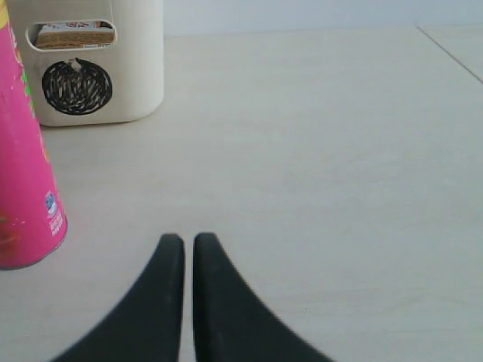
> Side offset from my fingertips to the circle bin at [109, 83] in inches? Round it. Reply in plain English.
Estimate: 3 inches left.
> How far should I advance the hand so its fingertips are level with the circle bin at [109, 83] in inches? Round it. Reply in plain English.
I'd say 13 inches.
